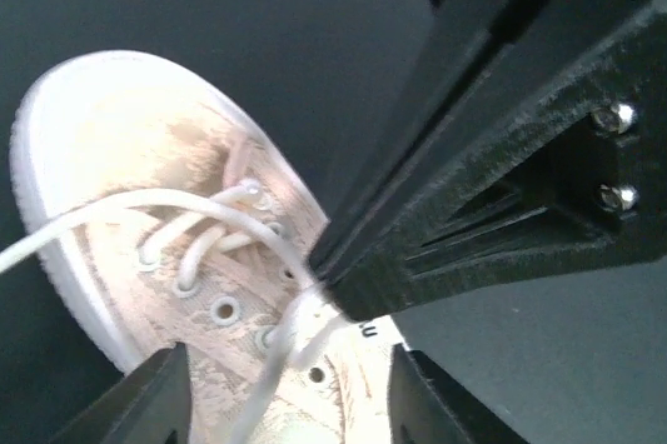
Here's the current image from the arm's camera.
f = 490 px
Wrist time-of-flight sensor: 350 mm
Please say if the shoe located at x=123, y=153 is on the left or right of the tool.
left
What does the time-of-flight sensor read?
350 mm
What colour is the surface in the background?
Dark grey
What's the image-vertical offset of the shoe located at x=123, y=153 from the gripper's line in the wrist camera? (in cm) Leave out the unit. Use signs: + is down.
-1.3
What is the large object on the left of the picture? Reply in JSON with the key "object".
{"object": "shoe"}
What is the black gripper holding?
A white lace
